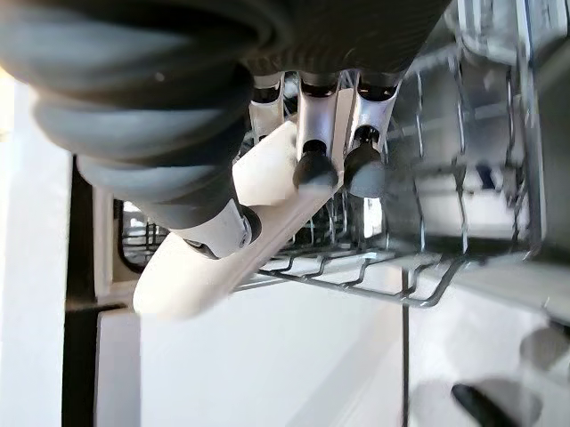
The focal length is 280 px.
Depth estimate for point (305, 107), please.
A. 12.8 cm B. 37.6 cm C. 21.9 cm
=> A.
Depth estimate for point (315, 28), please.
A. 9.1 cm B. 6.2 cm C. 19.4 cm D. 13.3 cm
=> B.
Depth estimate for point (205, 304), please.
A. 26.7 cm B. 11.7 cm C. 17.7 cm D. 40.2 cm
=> C.
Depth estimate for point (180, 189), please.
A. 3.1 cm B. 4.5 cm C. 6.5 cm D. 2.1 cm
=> C.
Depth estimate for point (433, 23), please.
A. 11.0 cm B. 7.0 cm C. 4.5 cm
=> B.
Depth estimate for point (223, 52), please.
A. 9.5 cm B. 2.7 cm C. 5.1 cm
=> C.
